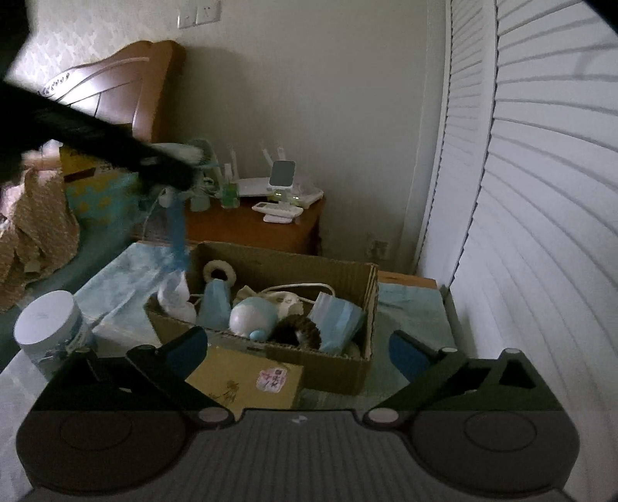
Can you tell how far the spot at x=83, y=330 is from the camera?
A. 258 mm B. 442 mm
A. 258 mm

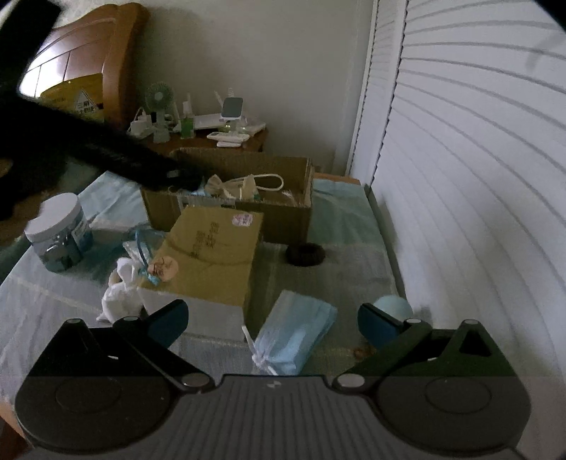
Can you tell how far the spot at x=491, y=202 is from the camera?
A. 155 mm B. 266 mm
A. 155 mm

